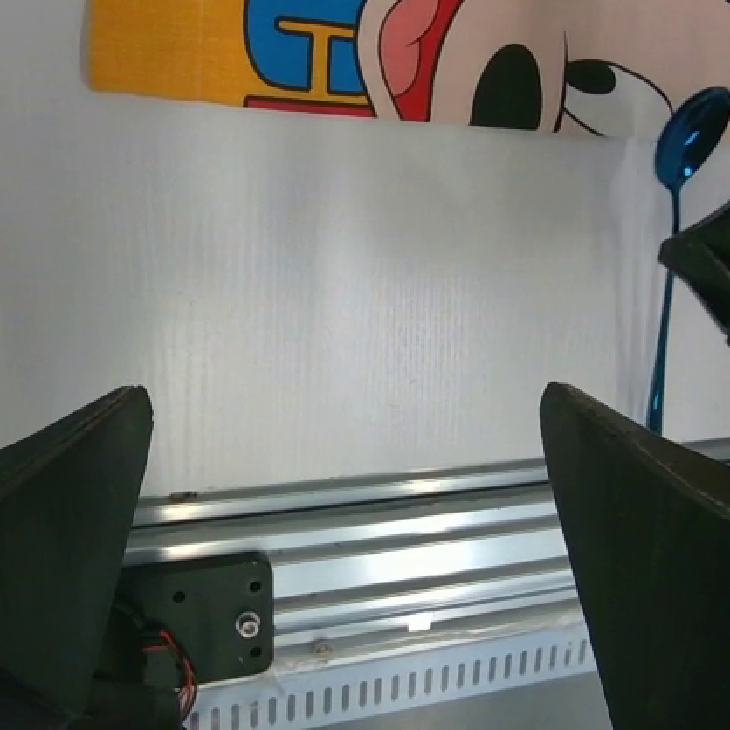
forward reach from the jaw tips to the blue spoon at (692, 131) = 23.4 centimeters
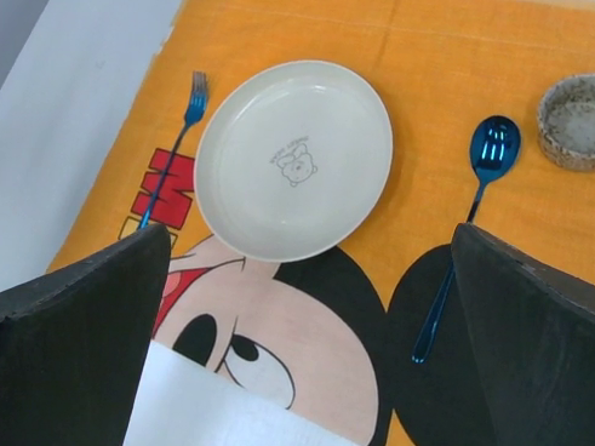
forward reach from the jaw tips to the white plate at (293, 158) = 22.7 centimeters
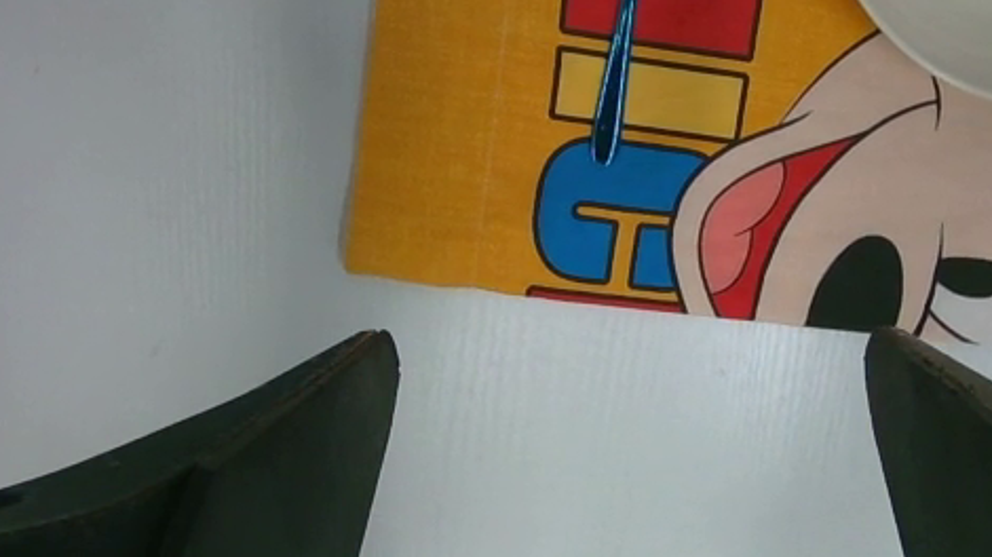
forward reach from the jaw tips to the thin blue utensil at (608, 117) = 15.8 centimeters
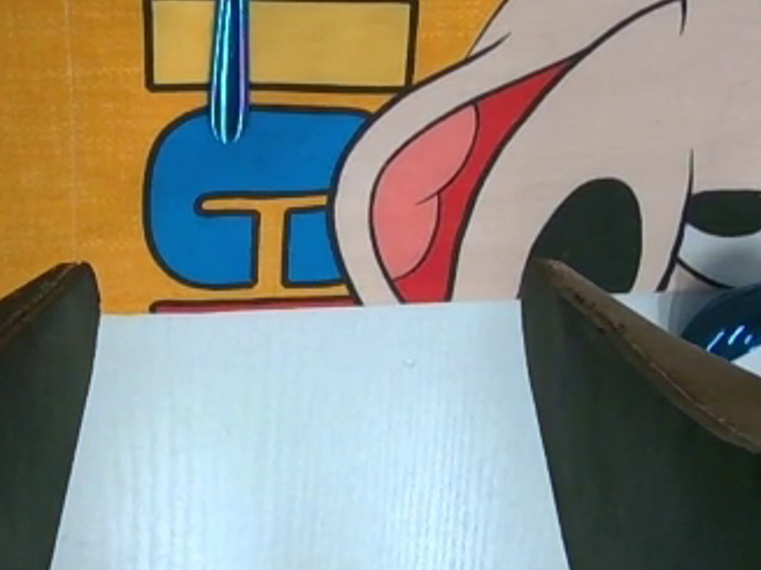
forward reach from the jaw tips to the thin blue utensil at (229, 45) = 10.2 centimeters
